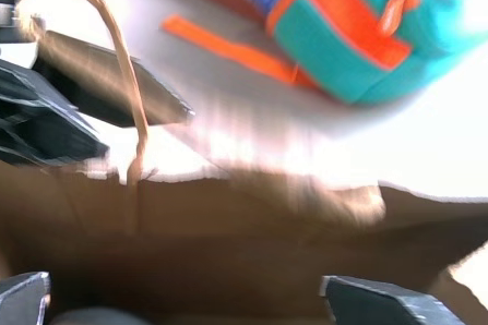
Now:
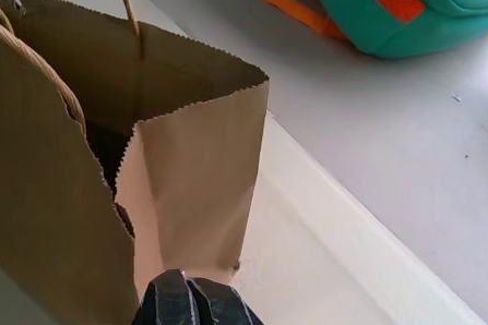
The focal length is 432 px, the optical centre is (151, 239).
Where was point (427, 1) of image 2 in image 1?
[411, 45]
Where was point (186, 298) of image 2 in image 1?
on the gripper
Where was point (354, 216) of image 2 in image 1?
hidden
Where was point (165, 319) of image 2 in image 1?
on the gripper
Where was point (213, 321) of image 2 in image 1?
on the gripper
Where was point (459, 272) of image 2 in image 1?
out of view
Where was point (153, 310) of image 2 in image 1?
on the gripper
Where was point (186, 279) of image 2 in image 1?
on the gripper
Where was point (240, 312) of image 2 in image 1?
on the gripper
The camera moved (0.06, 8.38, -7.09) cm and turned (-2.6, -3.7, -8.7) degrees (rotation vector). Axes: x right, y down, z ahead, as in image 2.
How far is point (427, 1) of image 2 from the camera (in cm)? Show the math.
In image 1: (411, 45)
Lens distortion: small
Without the rotation = (411, 45) rotated by (2.6, 3.7, 8.7) degrees = (487, 58)
Disparity in x = 487 - 427 = 60 px
Pixels from centre = 487 - 151 = 336 px
Depth = (focal length * move right - pixels from centre * move ahead) / disparity = (432 * 0.06 - 336 * (-7.09)) / 60 = (25.92 - (-2382.24)) / 60 = 2408.16 / 60 = 40.1 cm
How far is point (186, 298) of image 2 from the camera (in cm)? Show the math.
In image 1: it moves with the camera, so can't triangulate
Estimated depth ≈ 7.5 cm
